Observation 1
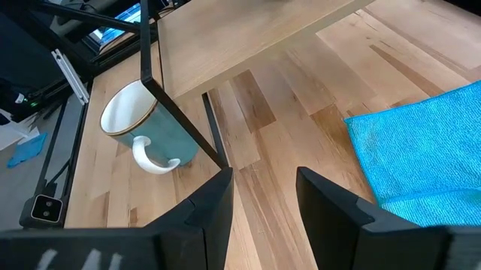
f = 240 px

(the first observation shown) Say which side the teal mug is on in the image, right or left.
Left.
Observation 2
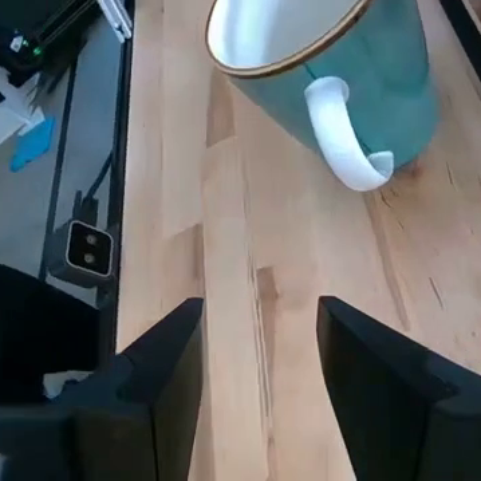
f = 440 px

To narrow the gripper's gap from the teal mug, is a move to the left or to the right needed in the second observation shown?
Right.
